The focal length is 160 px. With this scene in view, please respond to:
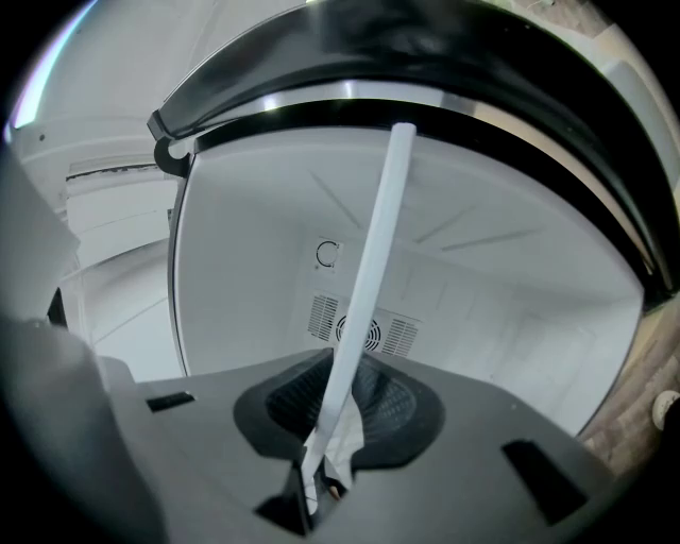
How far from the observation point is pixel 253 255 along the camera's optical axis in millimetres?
205

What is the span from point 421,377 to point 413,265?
0.181m

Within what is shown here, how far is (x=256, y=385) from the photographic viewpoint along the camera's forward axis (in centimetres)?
5.6

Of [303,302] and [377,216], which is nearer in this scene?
[377,216]

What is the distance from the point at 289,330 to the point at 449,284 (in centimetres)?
28.7

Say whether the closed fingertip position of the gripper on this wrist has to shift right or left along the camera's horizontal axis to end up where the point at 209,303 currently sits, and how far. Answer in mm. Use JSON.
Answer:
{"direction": "left", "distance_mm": 163}

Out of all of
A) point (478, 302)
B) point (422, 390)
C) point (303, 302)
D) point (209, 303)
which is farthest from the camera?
point (303, 302)

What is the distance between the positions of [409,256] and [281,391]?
0.218 meters

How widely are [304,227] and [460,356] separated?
32.8 cm

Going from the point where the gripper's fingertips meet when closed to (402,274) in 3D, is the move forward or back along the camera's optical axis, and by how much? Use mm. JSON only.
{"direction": "forward", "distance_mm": 121}

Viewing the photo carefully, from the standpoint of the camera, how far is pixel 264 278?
225mm

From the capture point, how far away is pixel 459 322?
0.674 feet

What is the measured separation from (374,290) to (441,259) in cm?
19.5

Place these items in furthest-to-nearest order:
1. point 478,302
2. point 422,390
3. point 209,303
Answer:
point 478,302
point 209,303
point 422,390

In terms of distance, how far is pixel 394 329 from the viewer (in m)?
0.238

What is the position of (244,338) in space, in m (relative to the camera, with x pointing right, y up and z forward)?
(-0.152, -0.102, 0.214)

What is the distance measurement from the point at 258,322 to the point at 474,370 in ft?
1.210

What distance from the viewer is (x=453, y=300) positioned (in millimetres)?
211

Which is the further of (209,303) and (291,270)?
(291,270)

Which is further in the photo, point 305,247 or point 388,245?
point 305,247

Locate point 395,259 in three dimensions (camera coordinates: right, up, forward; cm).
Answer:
(7.6, 1.9, 22.7)

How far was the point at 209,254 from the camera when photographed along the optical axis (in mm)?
158

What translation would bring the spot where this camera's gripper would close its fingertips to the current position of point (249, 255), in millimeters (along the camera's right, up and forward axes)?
(-123, 76, 94)

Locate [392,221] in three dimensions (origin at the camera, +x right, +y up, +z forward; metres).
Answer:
(0.019, 0.020, 0.059)

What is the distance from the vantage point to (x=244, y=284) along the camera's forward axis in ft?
0.668

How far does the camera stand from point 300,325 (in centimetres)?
28.1

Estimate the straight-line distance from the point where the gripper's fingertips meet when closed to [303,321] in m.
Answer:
0.188
